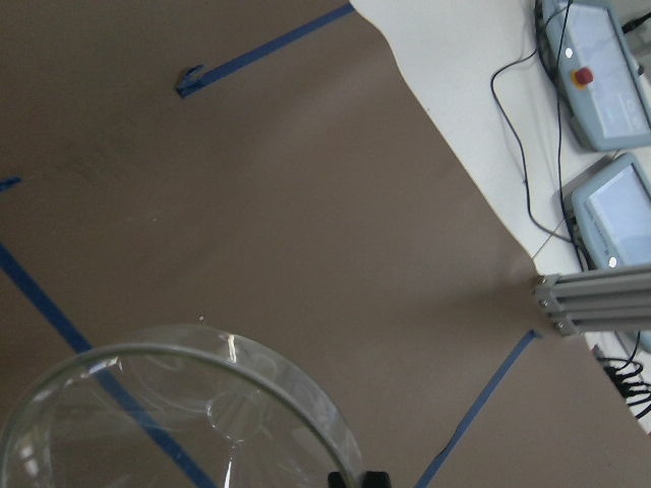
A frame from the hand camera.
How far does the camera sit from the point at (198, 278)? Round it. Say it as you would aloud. Thirty-seven centimetres.
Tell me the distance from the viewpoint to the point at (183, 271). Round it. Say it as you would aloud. Thirty-six centimetres.
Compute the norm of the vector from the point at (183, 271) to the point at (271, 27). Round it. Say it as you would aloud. Twenty-three centimetres.
